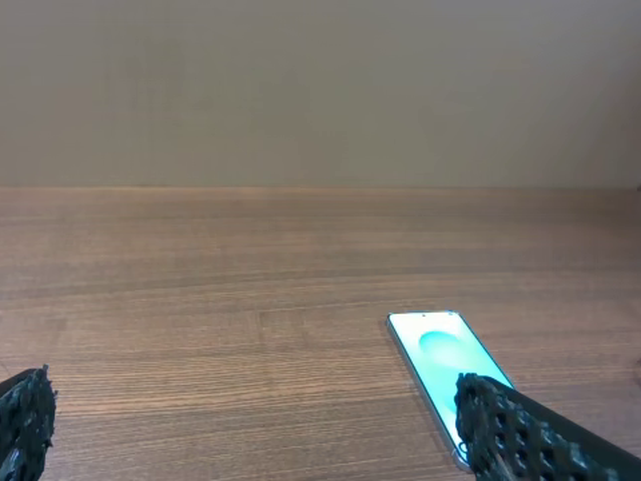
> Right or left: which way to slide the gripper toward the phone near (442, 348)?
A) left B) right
B)
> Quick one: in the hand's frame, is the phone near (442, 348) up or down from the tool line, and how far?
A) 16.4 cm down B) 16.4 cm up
A)
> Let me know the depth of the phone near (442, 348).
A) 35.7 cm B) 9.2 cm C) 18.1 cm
A)
